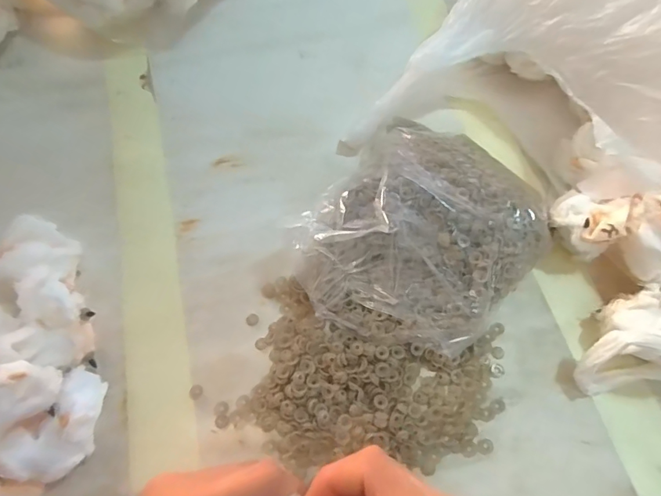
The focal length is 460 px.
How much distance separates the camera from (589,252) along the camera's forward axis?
33.8 cm

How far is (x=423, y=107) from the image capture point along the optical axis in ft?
1.40

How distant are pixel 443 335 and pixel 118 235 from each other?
0.26m

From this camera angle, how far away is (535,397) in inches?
12.53

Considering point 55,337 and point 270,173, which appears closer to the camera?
point 55,337

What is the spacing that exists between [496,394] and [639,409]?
0.10 metres

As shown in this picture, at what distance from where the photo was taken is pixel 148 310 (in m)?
0.34

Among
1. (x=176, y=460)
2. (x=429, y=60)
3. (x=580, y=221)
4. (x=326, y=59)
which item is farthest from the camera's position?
(x=326, y=59)

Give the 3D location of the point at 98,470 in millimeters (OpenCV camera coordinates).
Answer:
(-147, 141, 298)

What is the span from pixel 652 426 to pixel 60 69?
0.59 m

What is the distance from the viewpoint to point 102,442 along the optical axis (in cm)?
30.6

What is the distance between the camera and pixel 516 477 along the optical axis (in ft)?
0.99

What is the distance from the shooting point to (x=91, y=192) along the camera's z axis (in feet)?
1.29

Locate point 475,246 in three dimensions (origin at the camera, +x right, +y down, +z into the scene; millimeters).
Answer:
(102, -2, 327)

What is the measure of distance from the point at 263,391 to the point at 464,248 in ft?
0.56

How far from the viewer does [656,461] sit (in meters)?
0.31

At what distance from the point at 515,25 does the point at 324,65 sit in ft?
0.60

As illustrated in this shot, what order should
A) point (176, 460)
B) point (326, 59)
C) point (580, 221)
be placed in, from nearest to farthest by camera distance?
point (176, 460)
point (580, 221)
point (326, 59)

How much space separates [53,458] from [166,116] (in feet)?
0.95

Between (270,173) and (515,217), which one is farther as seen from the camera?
(270,173)

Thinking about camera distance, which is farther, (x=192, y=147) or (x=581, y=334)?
(x=192, y=147)

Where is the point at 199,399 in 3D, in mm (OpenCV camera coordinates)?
(-89, 103, 318)

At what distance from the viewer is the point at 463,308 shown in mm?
323
